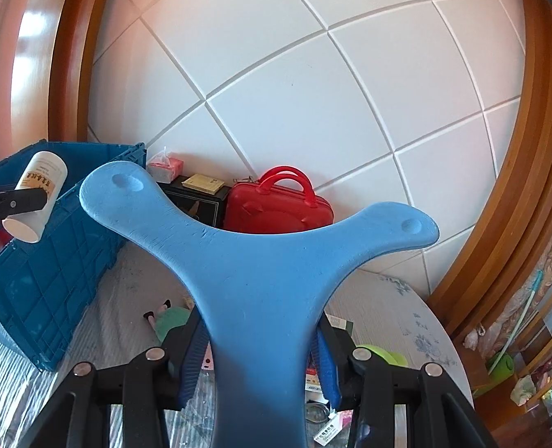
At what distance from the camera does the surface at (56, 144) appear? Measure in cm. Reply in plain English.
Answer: Measured from the camera, the surface at (56, 144) is 54.1 cm away.
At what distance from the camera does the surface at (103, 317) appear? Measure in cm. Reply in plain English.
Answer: Measured from the camera, the surface at (103, 317) is 44.4 cm away.
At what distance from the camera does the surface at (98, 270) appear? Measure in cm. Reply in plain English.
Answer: Measured from the camera, the surface at (98, 270) is 41.1 cm away.
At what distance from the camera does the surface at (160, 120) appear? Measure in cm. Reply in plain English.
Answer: Measured from the camera, the surface at (160, 120) is 70.2 cm away.
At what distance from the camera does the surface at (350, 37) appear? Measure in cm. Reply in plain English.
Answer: Measured from the camera, the surface at (350, 37) is 55.7 cm away.
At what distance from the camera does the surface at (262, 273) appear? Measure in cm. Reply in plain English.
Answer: Measured from the camera, the surface at (262, 273) is 11.5 cm away.
